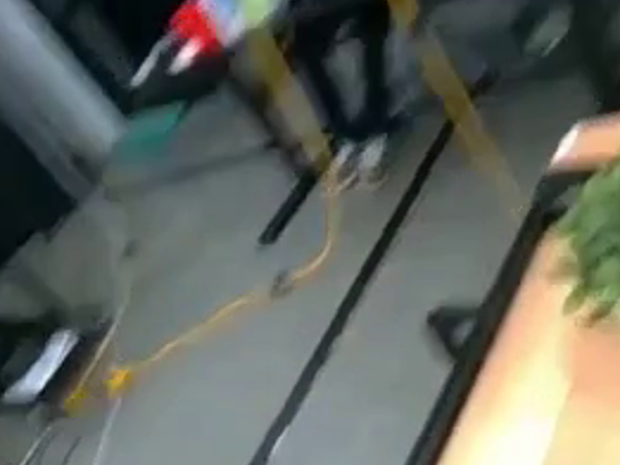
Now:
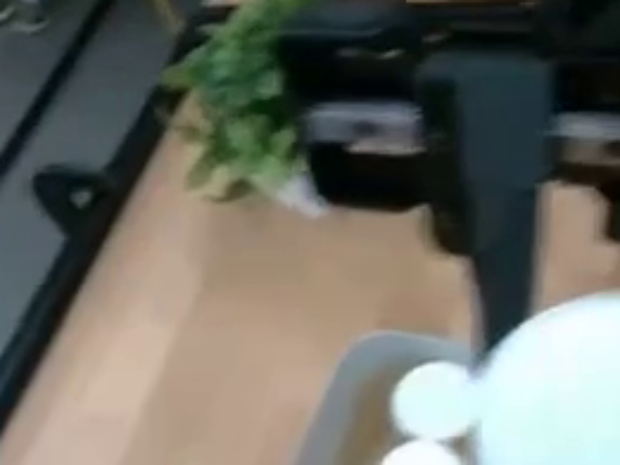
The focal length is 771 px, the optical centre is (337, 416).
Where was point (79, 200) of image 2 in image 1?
[463, 332]
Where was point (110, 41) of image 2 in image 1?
[437, 189]
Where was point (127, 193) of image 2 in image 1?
[498, 324]
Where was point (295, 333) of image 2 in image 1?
out of view
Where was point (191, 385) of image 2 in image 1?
out of view
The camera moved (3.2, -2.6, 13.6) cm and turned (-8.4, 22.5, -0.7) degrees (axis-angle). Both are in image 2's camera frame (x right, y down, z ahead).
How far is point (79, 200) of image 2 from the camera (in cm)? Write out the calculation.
Same point in image 1: (463, 332)
Lens distortion: small
With the camera's turn undone = (463, 332) rotated by (8.4, -22.5, 0.7) degrees = (156, 211)
Disparity in x = 156 − 79 = 77 px
Pixels from centre = 156 − 337 = -181 px
Depth = (focal length × move right − pixels from centre × move ahead) / disparity = (771 × 3.2 − (-181) × 13.6) / 77 = (2467.2 − (-2461.6)) / 77 = 4928.8 / 77 = 64.0 cm
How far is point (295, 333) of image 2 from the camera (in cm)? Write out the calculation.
Same point in image 1: out of view, so can't triangulate
Depth by eye ≈ 52.5 cm
